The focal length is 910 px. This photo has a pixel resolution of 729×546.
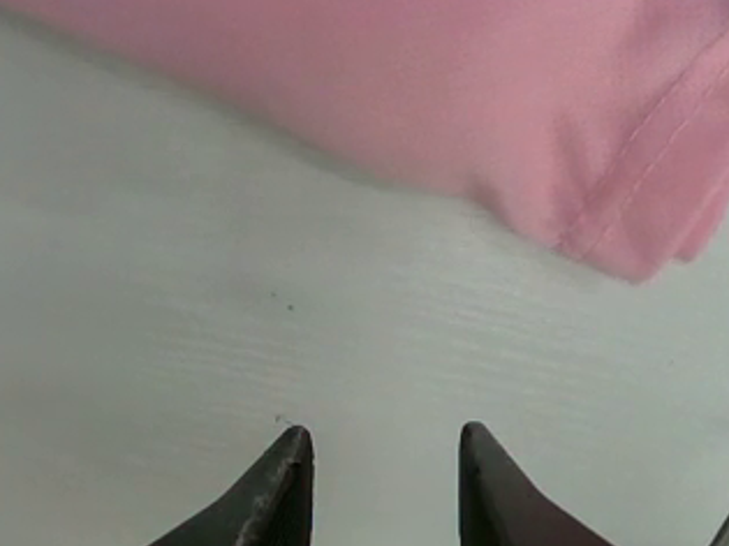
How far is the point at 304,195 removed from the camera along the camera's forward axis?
187 mm

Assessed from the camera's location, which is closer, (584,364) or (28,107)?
(28,107)

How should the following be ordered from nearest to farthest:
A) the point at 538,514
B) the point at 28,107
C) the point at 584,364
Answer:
the point at 538,514, the point at 28,107, the point at 584,364

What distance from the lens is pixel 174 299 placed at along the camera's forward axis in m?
0.20

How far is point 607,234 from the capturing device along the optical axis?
19.3 cm

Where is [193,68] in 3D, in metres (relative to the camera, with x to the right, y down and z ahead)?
(-0.032, -0.039, 0.175)

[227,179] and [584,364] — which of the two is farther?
[584,364]

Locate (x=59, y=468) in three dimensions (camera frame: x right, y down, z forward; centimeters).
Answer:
(-7.3, 4.7, 21.6)

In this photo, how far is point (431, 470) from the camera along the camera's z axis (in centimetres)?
22.0

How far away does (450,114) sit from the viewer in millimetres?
181

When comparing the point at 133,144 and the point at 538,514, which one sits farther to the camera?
the point at 133,144

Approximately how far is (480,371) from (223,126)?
80mm

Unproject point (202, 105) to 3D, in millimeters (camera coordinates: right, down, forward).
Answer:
(-31, -32, 178)

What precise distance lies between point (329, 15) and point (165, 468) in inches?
4.45

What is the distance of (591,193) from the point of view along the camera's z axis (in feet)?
0.62

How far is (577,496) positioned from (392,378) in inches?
2.37

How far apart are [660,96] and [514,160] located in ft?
0.10

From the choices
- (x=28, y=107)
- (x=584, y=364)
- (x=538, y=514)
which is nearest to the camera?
(x=538, y=514)

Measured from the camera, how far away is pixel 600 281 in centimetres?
19.8

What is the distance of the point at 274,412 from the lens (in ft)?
0.69

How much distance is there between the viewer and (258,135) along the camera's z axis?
0.595 ft

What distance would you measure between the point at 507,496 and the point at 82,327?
0.390 feet

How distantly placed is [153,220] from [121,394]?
0.04m
